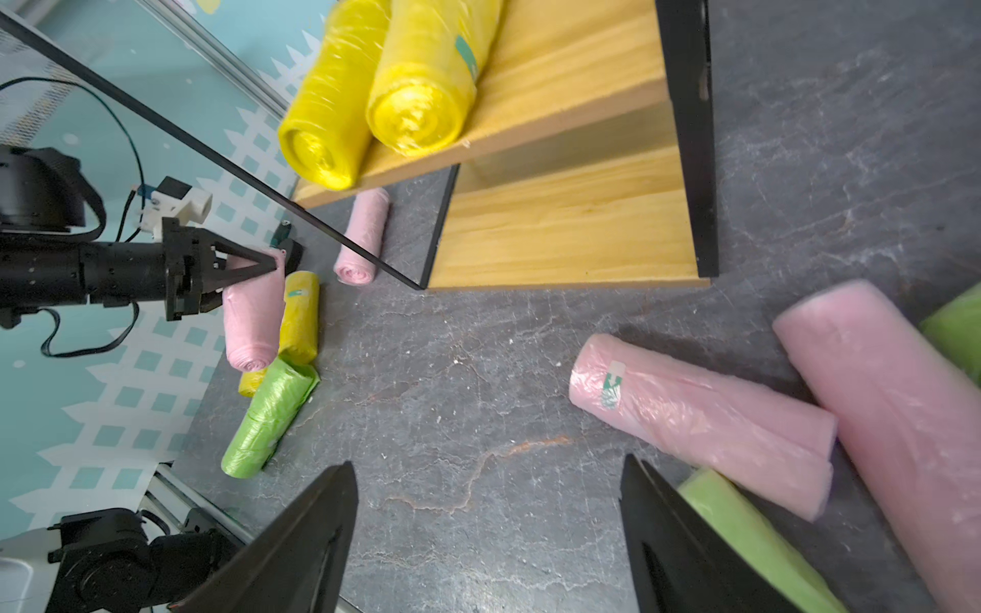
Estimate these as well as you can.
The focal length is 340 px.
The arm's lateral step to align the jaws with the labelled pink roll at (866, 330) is eighteen centimetres right.
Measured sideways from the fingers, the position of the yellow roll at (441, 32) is two centimetres left.
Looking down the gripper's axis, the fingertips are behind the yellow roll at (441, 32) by fourteen centimetres.
